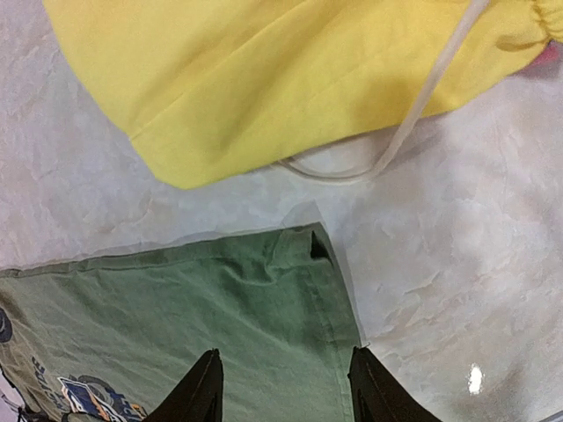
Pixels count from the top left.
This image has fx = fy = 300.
How far the fingers are from the yellow garment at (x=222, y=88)? Use a full sentence. Answer: The yellow garment sits 3.7 inches from the gripper's fingertips.
How much does the wrist need to advance for the fingertips to be even with the fabric at (x=106, y=333)? Use a full sentence. Answer: Ignoring sideways offset, the fabric at (x=106, y=333) is ahead of the fingertips along the approach axis by 4.0 inches.
How far across, left or right, is the fabric at (x=106, y=333) from the jaws? Use a full sentence. Answer: Centering the tool tip on the fabric at (x=106, y=333) calls for a sideways translation of 6.6 inches left.
